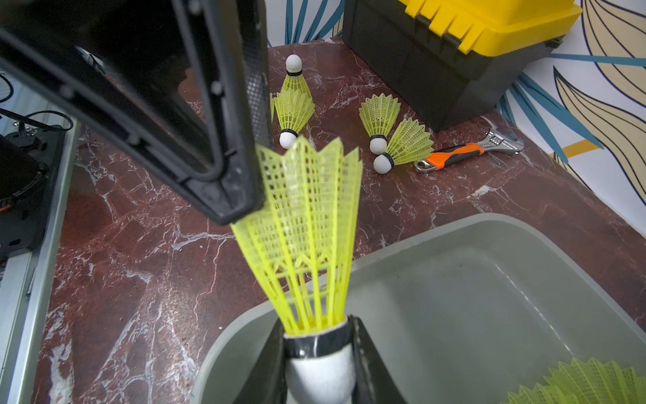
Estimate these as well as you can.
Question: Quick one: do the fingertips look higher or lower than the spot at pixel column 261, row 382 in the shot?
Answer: higher

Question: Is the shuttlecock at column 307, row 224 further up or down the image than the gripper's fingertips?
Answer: up

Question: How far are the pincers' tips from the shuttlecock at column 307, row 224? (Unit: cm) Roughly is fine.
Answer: 5

